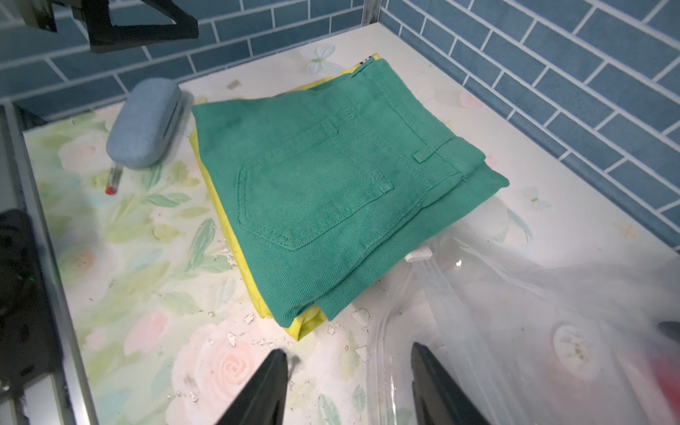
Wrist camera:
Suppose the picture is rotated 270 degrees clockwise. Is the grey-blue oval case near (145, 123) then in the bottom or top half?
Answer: bottom
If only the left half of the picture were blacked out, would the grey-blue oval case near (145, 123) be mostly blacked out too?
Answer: yes
